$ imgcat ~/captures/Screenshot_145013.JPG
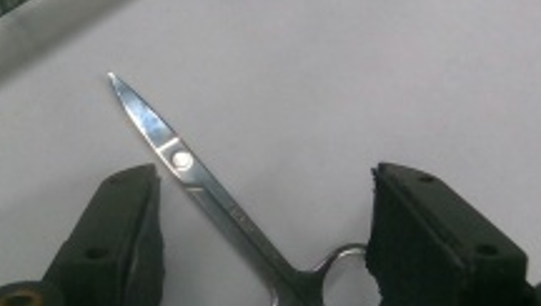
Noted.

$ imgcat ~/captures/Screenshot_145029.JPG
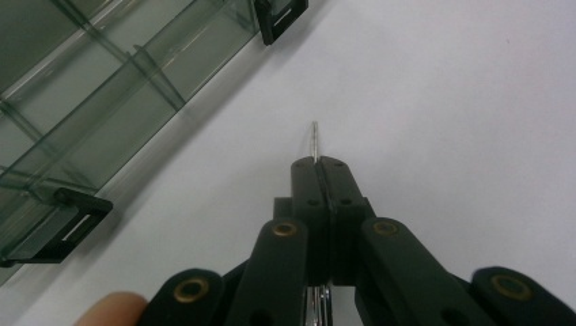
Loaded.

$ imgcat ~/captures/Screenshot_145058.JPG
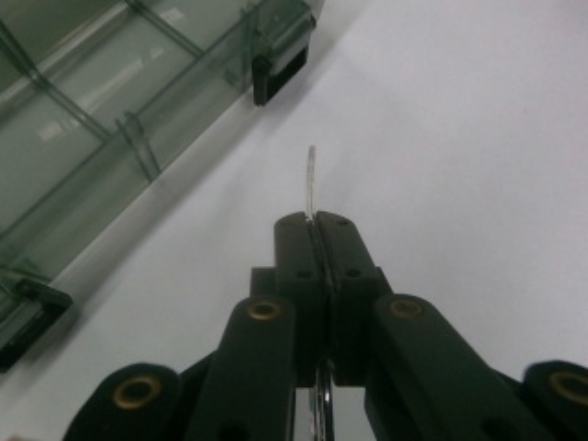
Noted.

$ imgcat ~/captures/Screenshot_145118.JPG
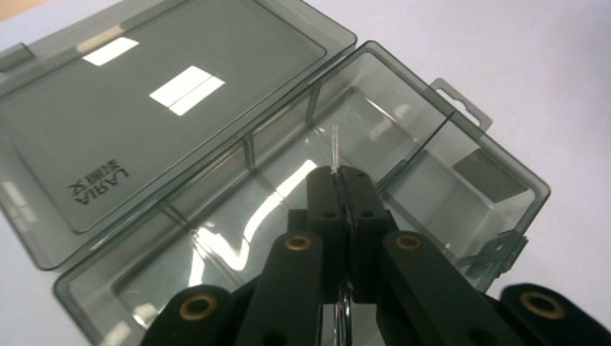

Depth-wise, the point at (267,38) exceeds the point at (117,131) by 0.04 m.
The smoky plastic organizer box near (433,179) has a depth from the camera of 0.20 m.
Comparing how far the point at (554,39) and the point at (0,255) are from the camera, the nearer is the point at (0,255).
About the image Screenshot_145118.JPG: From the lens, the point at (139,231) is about 0.15 m away.
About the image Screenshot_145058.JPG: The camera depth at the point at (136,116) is 0.10 m.
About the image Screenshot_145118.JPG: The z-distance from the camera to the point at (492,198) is 0.20 m.
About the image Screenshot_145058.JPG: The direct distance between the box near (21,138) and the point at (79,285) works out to 0.06 m.
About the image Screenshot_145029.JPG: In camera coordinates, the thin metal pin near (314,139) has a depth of 0.13 m.
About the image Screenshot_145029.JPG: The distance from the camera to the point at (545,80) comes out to 0.14 m.
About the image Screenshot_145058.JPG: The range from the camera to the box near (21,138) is 0.13 m.
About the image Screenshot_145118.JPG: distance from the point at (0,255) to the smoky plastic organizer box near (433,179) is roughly 0.24 m
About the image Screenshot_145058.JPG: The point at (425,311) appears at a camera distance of 0.07 m.
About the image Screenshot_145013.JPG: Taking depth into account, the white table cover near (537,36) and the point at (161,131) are 0.11 m apart.
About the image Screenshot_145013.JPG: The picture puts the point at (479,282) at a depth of 0.07 m.
